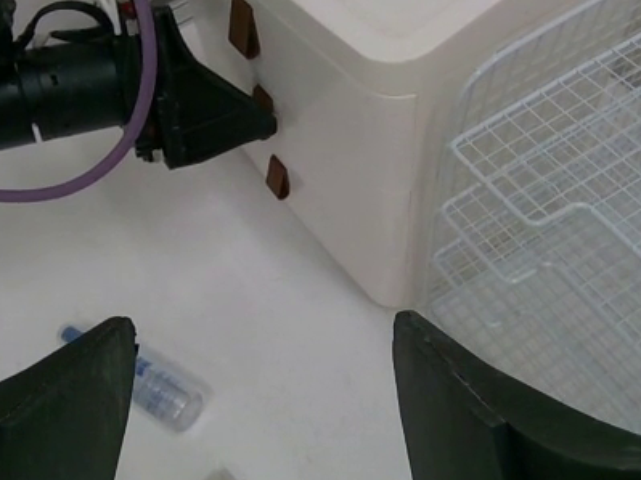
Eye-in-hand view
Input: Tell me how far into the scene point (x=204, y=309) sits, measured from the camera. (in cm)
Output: 51.3
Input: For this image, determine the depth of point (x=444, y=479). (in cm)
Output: 10.3
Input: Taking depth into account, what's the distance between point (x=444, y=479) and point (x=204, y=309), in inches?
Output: 16.8
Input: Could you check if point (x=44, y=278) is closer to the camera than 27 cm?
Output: No
